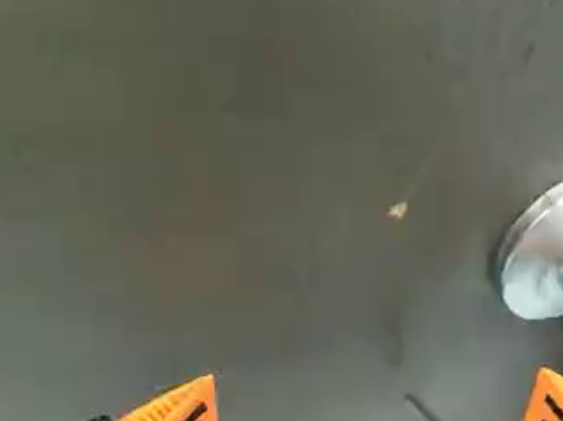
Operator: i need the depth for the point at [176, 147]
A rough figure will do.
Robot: About 15 centimeters from the camera.
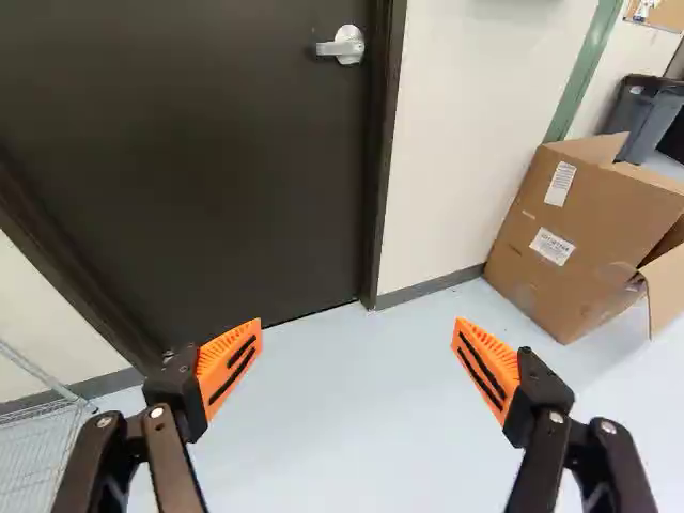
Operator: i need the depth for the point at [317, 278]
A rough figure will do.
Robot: About 109 centimeters from the camera.
